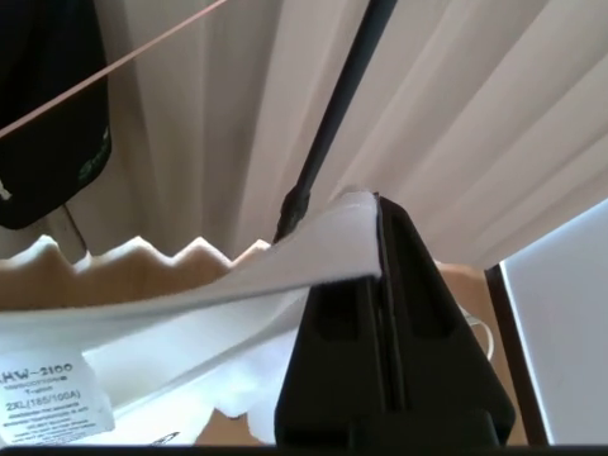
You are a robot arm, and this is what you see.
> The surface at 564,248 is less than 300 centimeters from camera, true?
yes
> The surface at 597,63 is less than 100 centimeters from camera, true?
yes
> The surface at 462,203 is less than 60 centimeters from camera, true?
no
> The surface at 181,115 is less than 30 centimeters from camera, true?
no
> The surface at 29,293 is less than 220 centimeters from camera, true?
yes
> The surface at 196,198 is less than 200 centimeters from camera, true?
yes
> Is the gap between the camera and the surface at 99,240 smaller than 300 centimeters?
yes
